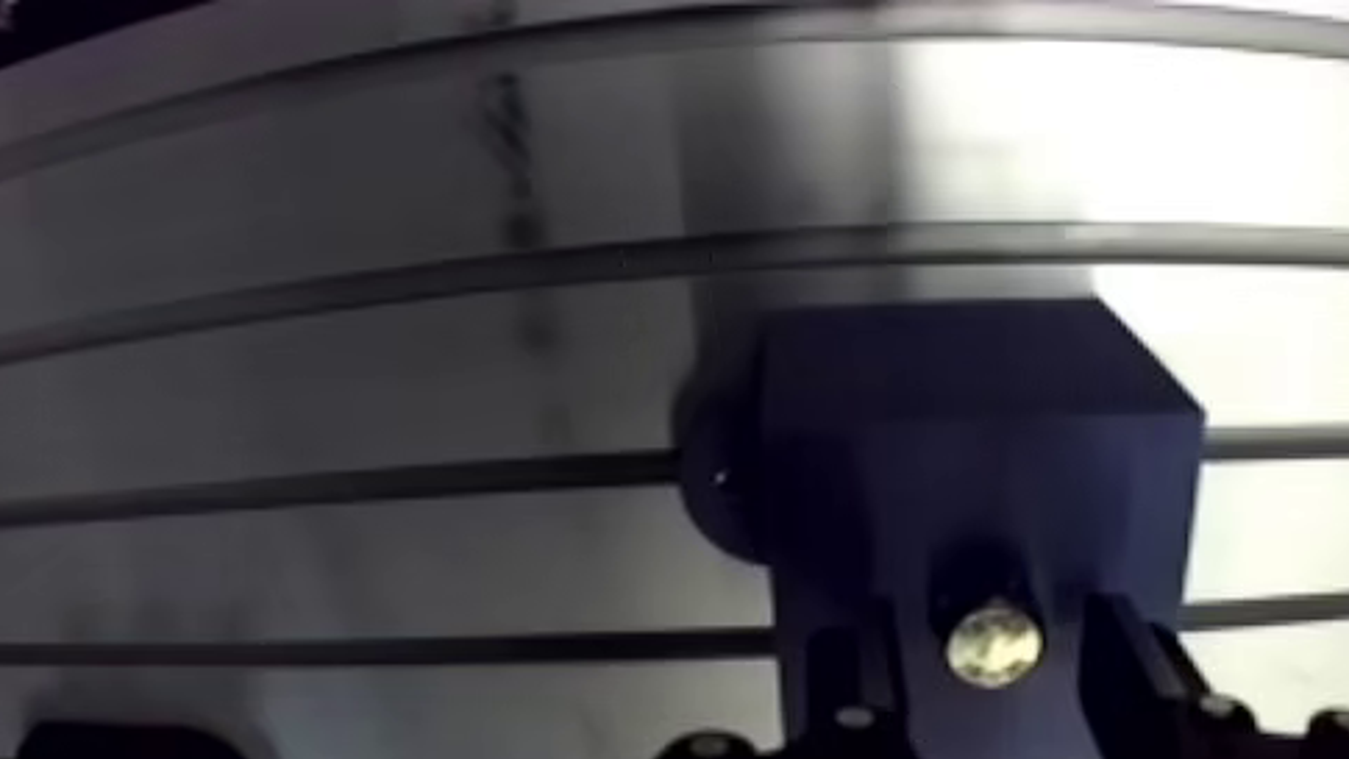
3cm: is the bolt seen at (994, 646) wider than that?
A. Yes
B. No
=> B
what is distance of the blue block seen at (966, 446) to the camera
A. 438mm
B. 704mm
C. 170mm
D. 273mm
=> C
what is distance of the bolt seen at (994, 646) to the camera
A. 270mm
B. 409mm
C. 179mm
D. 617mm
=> C
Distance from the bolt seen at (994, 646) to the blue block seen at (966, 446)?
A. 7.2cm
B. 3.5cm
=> B
